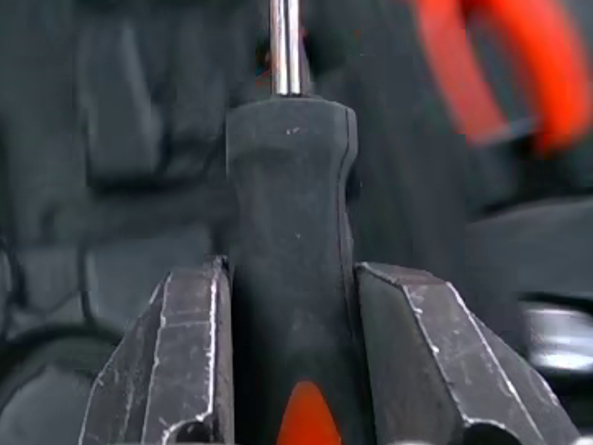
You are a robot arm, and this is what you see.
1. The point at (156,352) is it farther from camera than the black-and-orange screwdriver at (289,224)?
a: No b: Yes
a
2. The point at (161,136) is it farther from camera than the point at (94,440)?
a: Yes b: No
a
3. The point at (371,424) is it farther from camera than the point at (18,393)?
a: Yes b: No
b
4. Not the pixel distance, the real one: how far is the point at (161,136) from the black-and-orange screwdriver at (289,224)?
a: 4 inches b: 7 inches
a
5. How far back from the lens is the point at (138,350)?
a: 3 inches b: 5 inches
a
